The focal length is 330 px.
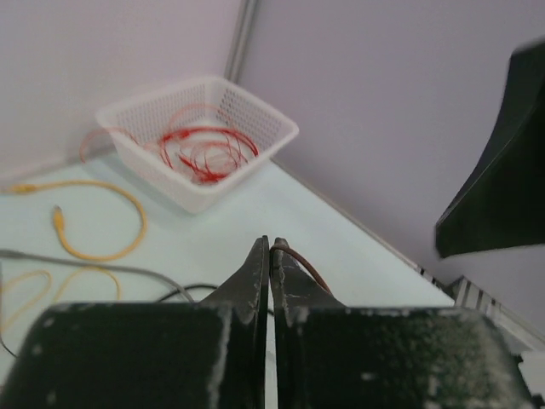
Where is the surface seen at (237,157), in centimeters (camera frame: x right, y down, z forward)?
(-8.8, -11.4, 76.4)

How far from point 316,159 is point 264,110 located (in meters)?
0.172

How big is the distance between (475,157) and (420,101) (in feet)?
0.477

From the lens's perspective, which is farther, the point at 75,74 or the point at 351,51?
the point at 351,51

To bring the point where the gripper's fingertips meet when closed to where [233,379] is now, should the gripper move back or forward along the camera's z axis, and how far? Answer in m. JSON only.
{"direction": "back", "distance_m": 0.105}

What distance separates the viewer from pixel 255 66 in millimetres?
805

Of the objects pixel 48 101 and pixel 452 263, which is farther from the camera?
pixel 452 263

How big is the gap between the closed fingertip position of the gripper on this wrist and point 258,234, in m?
0.486

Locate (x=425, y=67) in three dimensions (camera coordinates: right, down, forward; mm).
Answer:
(272, -253, 600)

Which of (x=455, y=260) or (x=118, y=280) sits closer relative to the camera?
(x=118, y=280)

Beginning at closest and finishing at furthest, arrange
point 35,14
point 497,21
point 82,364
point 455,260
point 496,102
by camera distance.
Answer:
point 82,364, point 35,14, point 497,21, point 496,102, point 455,260

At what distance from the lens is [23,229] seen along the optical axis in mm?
488

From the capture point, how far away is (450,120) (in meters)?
0.612

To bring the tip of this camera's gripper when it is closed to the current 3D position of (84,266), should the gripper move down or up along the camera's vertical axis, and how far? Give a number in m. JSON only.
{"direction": "down", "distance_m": 0.069}

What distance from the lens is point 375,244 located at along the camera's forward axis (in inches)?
28.51

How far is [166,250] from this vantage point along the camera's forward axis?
0.544 metres

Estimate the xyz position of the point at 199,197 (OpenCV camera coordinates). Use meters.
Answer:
(-0.123, -0.016, 0.540)

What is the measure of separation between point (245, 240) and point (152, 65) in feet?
1.278

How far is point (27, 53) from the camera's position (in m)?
0.465

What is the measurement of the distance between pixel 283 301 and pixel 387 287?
2.040 feet

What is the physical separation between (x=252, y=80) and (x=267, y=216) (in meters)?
0.371

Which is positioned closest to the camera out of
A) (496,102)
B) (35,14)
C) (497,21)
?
(35,14)

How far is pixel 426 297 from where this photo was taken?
66.2 centimetres

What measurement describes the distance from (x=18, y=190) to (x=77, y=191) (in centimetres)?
8.2

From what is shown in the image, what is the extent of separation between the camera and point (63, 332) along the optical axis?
0.033 meters

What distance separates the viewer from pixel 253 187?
0.722 metres

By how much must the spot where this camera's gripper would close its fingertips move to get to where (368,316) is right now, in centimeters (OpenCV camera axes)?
(1.1, -0.6, -11.6)
